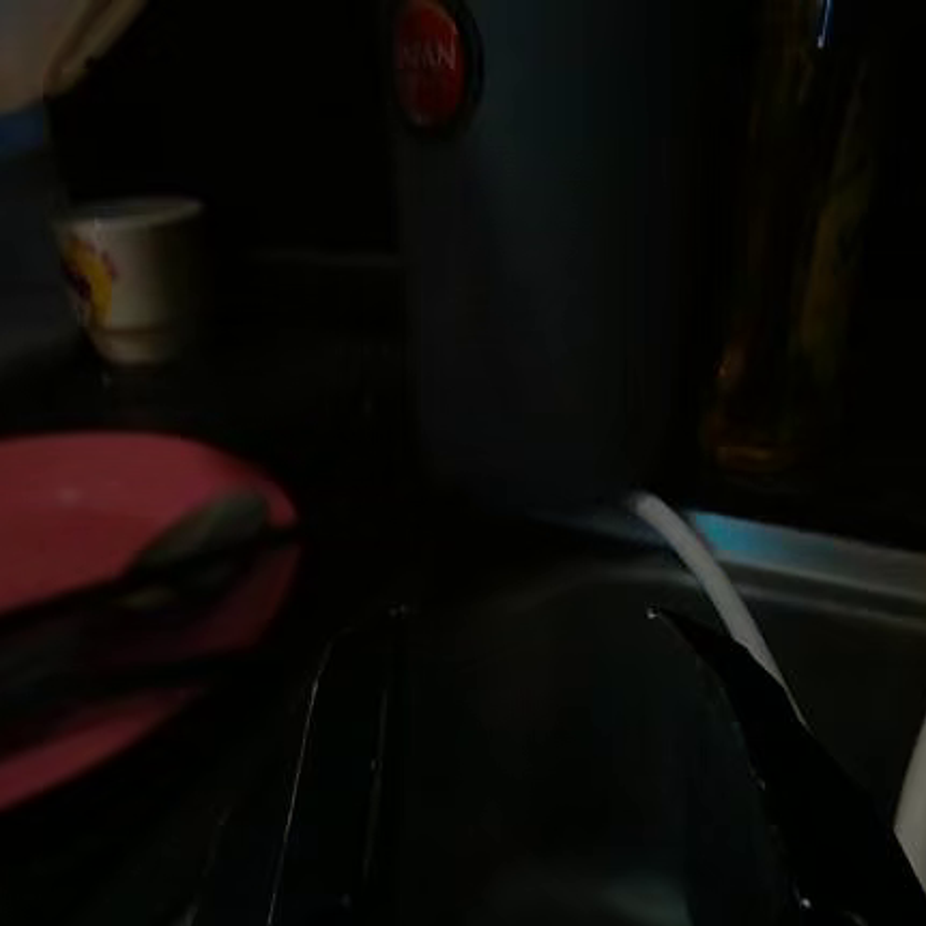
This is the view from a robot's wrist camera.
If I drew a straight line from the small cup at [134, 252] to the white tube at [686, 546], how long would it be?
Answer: Straight line: 33.2 cm.
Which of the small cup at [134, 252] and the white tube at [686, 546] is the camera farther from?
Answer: The small cup lies farther out.
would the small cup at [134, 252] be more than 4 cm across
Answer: Yes.
